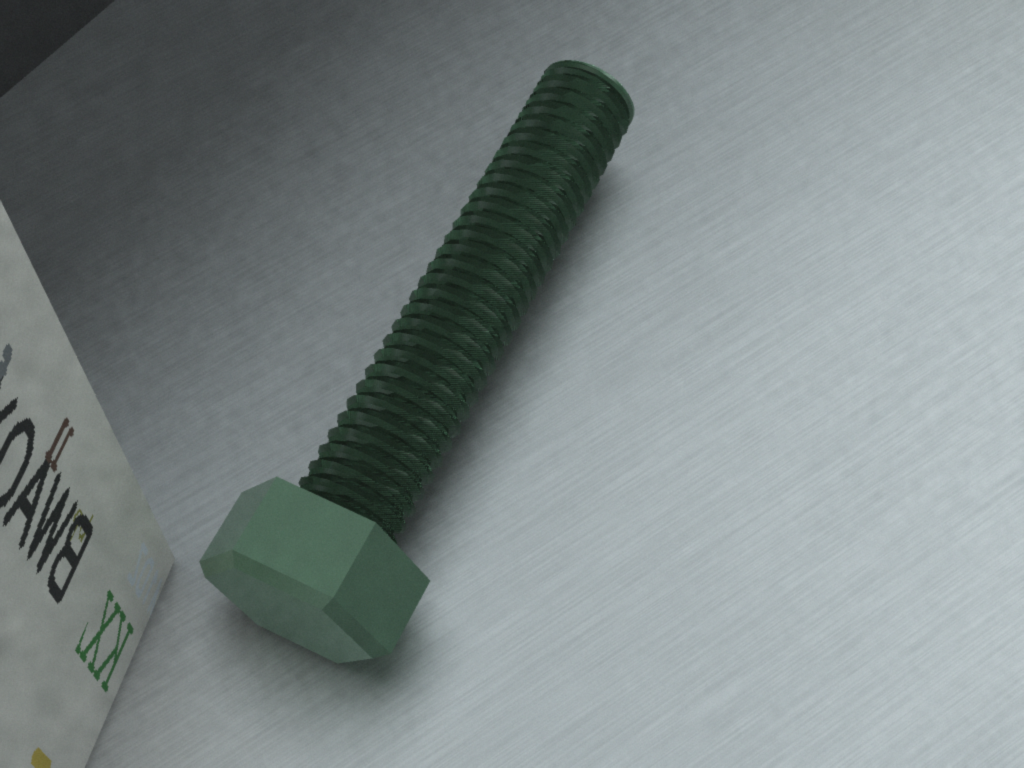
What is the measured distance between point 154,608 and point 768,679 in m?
0.106

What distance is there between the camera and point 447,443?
28.9cm

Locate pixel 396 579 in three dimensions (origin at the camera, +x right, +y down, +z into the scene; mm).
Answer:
(-19, 31, 271)

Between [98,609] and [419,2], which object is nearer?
[98,609]

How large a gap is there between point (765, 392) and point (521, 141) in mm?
64

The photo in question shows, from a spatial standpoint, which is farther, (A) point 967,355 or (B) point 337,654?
(A) point 967,355

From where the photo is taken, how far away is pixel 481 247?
296mm

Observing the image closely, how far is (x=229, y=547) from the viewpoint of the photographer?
0.266 meters

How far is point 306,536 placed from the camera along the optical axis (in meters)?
0.264

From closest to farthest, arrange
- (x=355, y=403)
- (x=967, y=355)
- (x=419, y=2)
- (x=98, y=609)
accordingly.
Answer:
(x=98, y=609), (x=355, y=403), (x=967, y=355), (x=419, y=2)

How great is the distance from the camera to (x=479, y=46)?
13.66 inches

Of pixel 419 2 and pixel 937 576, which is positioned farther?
pixel 419 2

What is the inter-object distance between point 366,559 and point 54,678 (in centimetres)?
5.0

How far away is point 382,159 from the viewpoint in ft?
1.096

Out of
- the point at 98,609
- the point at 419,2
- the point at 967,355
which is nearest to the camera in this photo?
the point at 98,609

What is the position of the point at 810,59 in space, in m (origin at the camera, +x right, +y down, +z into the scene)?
(0.061, -0.067, 0.346)

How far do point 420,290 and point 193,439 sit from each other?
5.1 cm

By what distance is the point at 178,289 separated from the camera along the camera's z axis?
320 mm

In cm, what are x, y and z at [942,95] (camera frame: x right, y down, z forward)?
(8.8, -5.9, 34.2)

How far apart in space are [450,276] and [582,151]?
36 mm

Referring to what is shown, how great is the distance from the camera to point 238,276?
322 mm

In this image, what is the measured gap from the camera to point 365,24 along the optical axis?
0.349 meters
